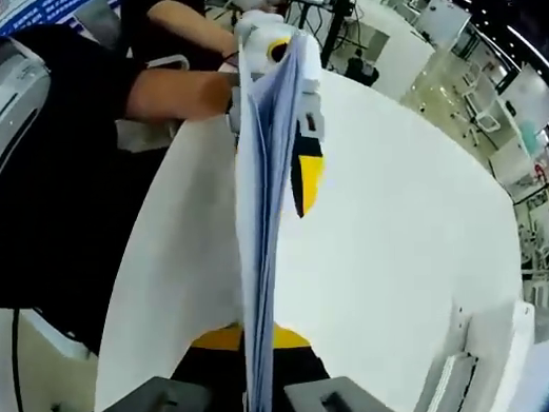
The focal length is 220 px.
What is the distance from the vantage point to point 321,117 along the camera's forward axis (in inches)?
7.65

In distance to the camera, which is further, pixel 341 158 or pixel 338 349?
pixel 341 158

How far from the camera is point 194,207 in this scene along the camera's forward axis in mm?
274

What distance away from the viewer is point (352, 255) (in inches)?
11.39

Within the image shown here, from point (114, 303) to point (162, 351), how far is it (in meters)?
0.087

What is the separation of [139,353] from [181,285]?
11.0 cm

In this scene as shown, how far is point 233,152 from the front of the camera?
0.316 m

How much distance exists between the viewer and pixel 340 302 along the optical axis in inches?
10.29

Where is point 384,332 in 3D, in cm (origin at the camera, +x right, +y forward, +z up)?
(16.5, 25.5, -17.6)

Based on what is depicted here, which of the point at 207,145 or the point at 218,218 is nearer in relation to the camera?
the point at 218,218

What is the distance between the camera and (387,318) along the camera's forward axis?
0.263 metres

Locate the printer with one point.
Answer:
(472, 379)

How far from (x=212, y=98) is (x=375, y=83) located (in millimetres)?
1956

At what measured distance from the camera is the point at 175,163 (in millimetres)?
293

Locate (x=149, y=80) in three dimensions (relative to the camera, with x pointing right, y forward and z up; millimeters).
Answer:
(-209, 297, 227)

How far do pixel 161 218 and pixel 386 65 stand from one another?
2040mm

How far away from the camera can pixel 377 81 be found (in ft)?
5.346

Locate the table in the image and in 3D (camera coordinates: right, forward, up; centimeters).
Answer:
[388,232], at (18.0, 31.5, -3.8)
